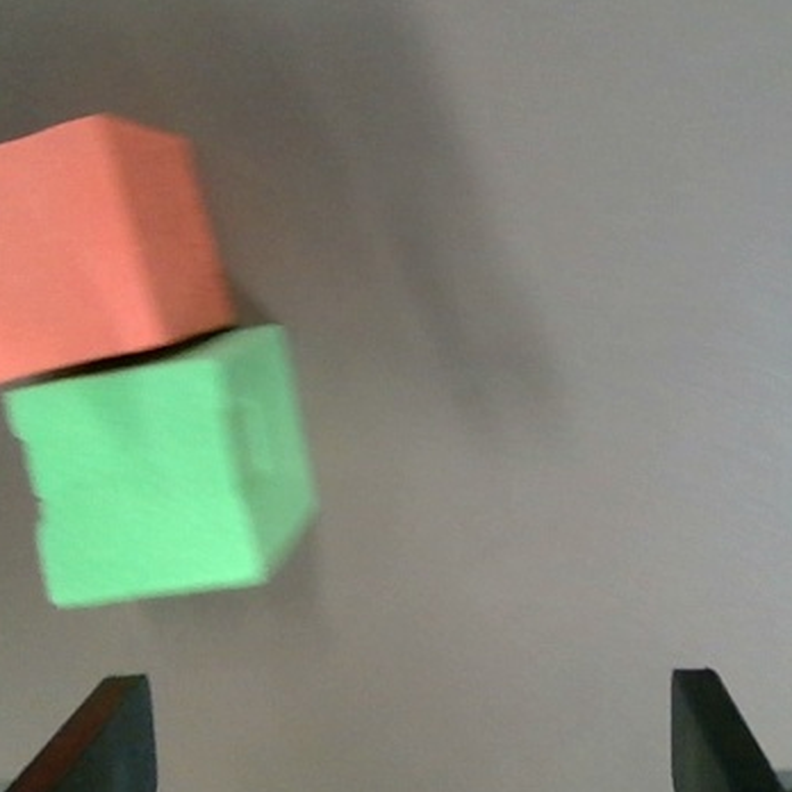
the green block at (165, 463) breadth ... 3.1 inches.
